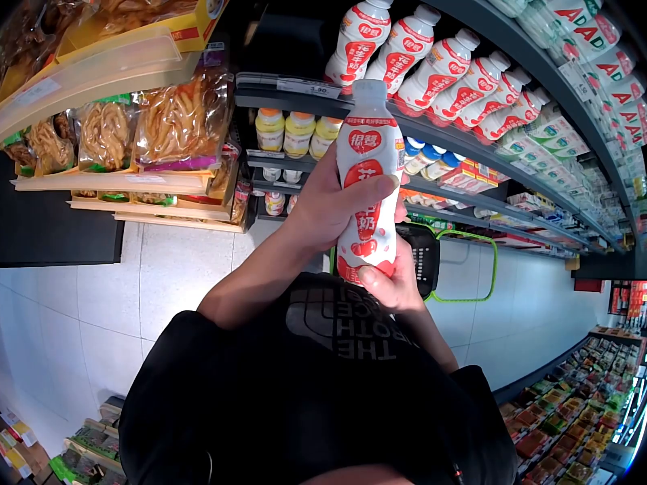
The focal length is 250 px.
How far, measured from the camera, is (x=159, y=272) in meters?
1.132

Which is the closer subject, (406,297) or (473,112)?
(406,297)

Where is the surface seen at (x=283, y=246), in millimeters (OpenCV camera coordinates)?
(-42, 4, 262)

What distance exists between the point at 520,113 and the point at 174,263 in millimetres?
1509

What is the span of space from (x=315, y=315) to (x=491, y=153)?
20.09 inches

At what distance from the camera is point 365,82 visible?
0.592 ft

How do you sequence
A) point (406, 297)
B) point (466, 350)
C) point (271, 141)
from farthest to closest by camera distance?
1. point (466, 350)
2. point (271, 141)
3. point (406, 297)

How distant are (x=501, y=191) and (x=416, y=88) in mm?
723

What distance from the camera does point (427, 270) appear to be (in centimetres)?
114.1

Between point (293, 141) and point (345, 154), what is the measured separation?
0.386 meters

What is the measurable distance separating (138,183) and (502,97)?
2.329 ft

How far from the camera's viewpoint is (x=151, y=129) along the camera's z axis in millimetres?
338

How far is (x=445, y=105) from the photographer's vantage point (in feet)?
1.144

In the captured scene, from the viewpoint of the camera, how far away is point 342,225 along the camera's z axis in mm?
233

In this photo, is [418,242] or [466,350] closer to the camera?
[418,242]

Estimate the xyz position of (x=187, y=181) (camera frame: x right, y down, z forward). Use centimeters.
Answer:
(-26.8, -12.2, 42.9)

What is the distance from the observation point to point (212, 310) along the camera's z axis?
0.991 feet

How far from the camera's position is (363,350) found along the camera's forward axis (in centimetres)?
25.8

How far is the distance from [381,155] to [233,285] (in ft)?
0.759

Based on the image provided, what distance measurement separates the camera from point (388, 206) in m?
0.232

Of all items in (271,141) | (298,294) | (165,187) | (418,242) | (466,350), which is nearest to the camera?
(298,294)

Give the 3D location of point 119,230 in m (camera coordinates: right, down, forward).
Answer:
(-1.135, -0.072, 1.040)

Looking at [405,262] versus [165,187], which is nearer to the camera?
[405,262]
